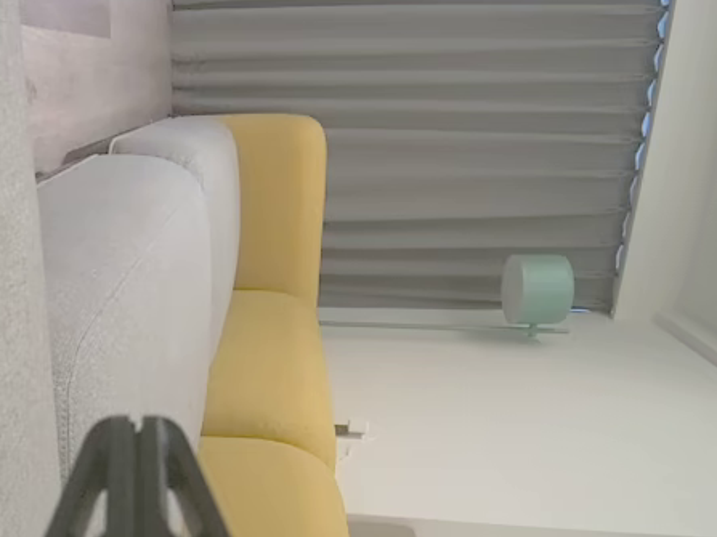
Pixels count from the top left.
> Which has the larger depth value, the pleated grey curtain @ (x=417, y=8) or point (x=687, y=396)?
the pleated grey curtain @ (x=417, y=8)
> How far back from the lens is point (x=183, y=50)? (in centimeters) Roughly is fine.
358 centimeters
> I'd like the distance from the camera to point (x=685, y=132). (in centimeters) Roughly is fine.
384 centimeters
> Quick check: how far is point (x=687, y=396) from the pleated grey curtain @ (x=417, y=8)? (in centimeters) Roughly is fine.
188 centimeters
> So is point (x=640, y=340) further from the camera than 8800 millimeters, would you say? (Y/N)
N
